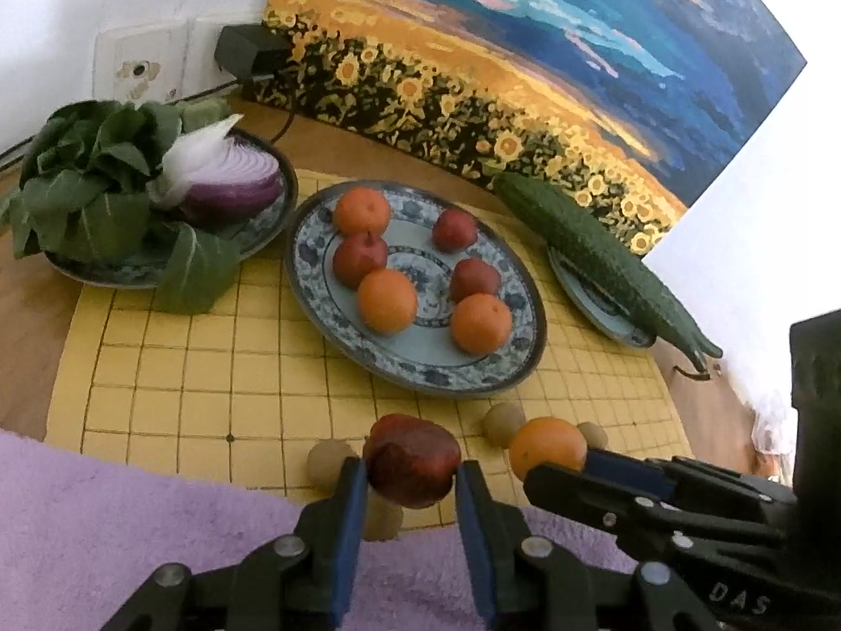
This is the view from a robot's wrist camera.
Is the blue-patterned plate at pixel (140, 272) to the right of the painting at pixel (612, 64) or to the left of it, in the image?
Left
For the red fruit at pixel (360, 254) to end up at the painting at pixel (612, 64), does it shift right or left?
Right
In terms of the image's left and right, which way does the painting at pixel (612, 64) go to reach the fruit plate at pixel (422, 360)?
Left
